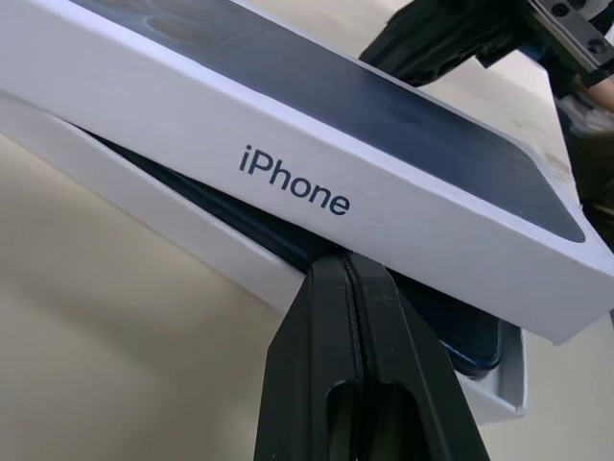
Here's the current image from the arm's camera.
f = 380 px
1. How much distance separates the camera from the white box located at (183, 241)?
Somewhere near 109 millimeters.
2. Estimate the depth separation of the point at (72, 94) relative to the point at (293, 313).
The point at (72, 94) is farther by 21 millimeters.
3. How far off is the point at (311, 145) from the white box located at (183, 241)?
49 millimeters or so.
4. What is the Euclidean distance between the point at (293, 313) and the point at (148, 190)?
Estimated: 59 millimeters.
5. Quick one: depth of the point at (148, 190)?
Looks like 105 millimeters.
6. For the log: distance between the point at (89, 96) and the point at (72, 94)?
Best guess: 5 millimeters.
